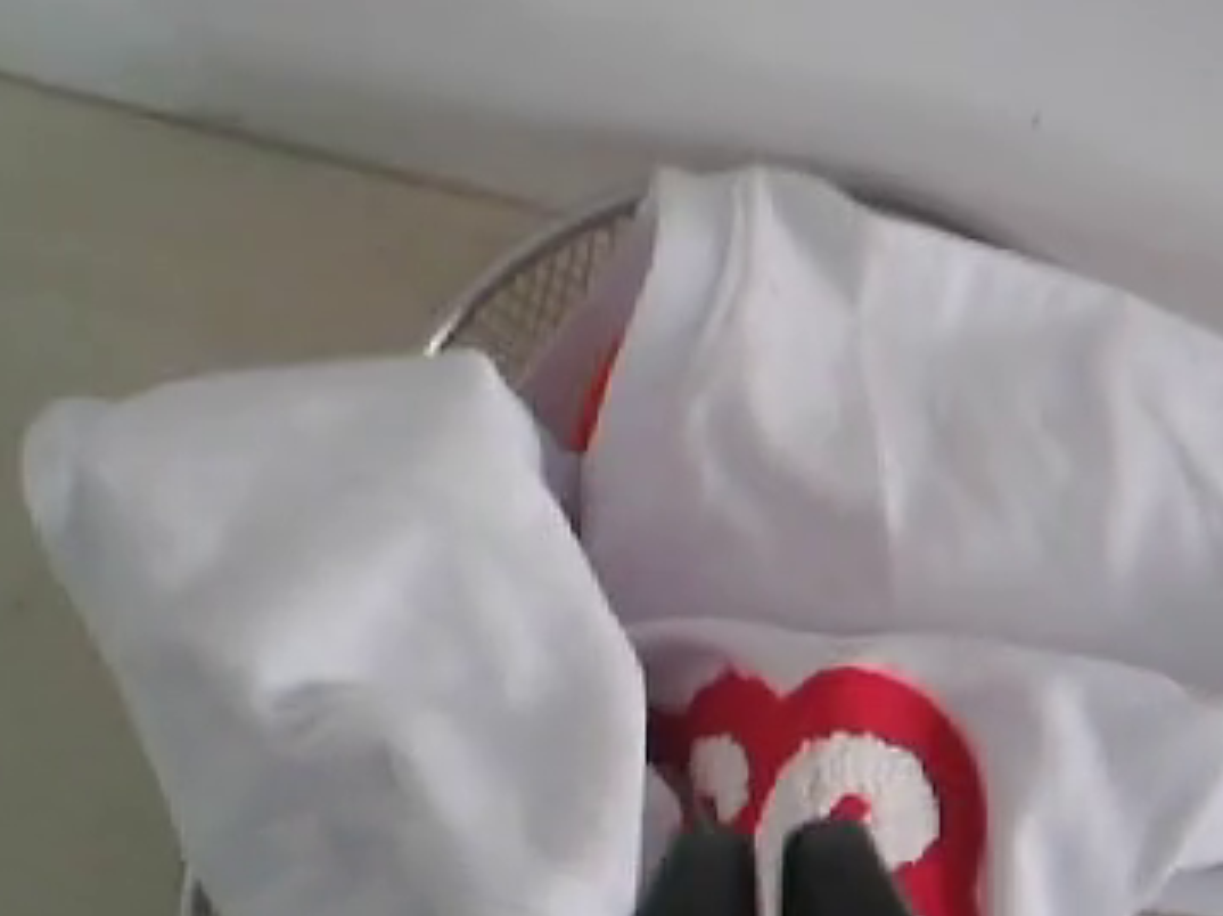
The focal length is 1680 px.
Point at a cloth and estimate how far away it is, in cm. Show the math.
Pixel: (329, 579)
Endpoints: (180, 826), (625, 641)
Apparent size = √((625 − 180)² + (826 − 641)²) = 482 px
Real size ≈ 8.1 cm
Depth = focal length × real size ÷ apparent size = 1680 × 8.1 ÷ 482 = 28.2 cm
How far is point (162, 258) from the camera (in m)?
0.446
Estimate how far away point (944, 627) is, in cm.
31.8
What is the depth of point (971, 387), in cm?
34.4
